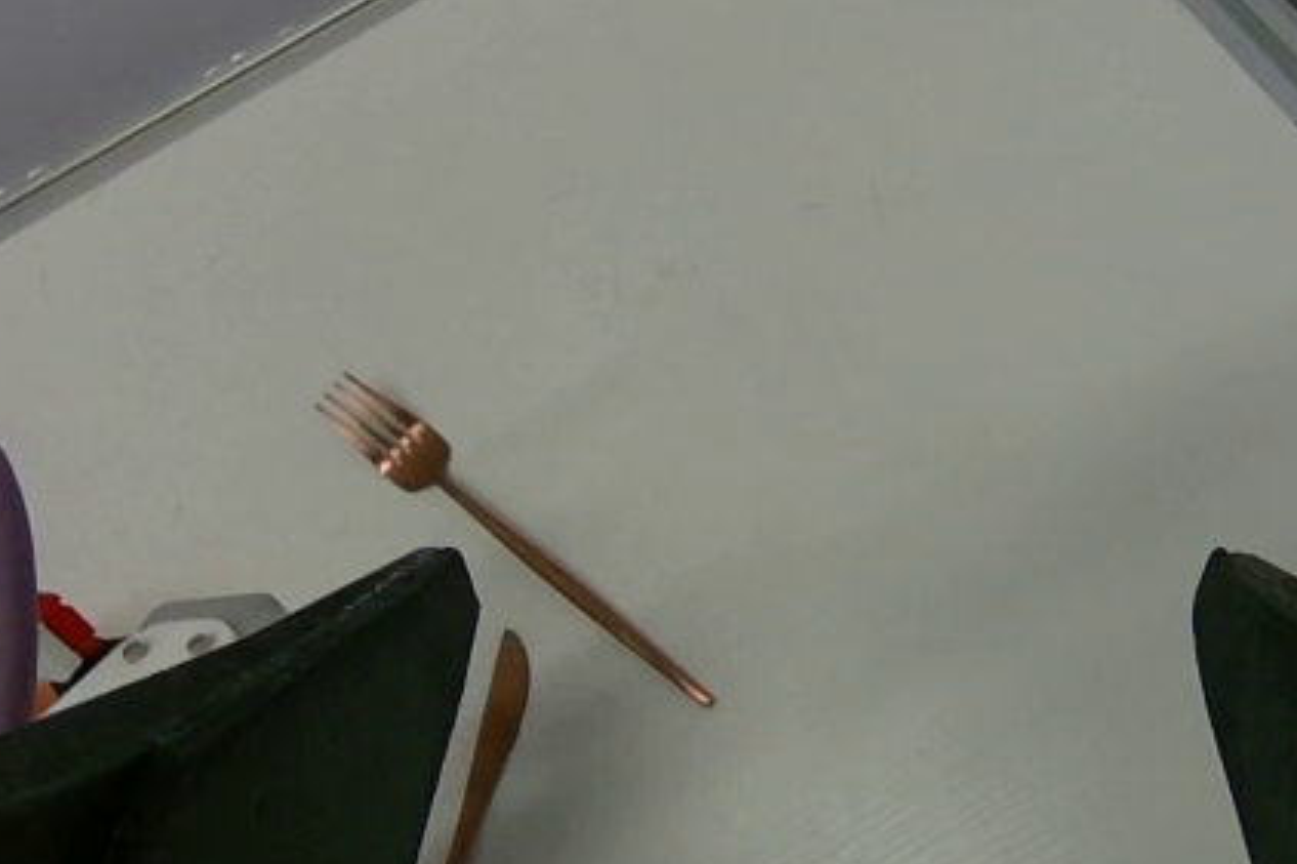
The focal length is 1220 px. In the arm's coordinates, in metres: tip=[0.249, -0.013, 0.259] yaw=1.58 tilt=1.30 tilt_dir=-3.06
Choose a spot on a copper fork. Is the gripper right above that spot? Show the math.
Copper fork: at (394, 441)
Going straight down, the gripper lands at: (1036, 819)
Error right in the picture ≈ -0.252 m
Error up in the picture ≈ 0.154 m
Picture right, in the arm's axes = (cos(yaw), sin(yaw)) = (cos(1.58), sin(1.58)) = (-0.009, 1.000)
Picture up, in the arm's axes = (-sin(yaw), cos(yaw)) = (-1.000, -0.009)
Move = error right × picture right + error up × picture up = -0.252 × (-0.009, 1.000) + 0.154 × (-1.000, -0.009) = (-0.152, -0.253) m
Goal = tip + move = (0.249, -0.013) + (-0.152, -0.253) = (0.097, -0.266) m
Length of the move = √((-0.152)² + (-0.253)²) = 0.295 m
Lined up (within 0.02 m)? 0.295 ≥ 0.02, so no
